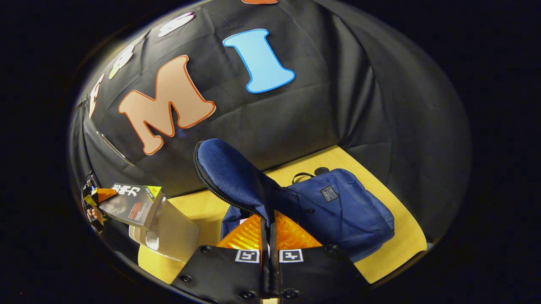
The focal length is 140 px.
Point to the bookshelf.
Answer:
[169, 234]

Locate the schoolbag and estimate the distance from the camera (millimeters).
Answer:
[342, 211], 233 millimeters

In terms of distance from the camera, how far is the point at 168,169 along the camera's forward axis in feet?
1.530

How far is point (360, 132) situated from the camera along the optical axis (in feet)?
1.750

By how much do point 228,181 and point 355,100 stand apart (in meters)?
0.591

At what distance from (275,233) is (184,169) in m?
0.542

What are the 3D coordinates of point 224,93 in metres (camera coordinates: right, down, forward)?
(-0.148, -0.225, 0.372)

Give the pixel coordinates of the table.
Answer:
[407,237]

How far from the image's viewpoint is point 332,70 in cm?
37.8

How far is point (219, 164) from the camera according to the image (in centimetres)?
12.1

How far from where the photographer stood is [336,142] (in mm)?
569

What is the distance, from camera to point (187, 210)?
1.623ft

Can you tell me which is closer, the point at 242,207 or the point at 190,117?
the point at 242,207

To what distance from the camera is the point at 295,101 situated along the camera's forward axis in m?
0.431

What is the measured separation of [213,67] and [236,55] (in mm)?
85

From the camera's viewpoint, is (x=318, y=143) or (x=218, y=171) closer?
(x=218, y=171)

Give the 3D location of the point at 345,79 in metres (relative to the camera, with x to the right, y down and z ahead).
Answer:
(0.298, -0.343, 0.395)

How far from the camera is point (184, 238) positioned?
0.287 m

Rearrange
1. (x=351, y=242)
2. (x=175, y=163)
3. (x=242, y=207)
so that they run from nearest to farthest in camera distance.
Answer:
(x=242, y=207) → (x=351, y=242) → (x=175, y=163)

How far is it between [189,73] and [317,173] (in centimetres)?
59.8
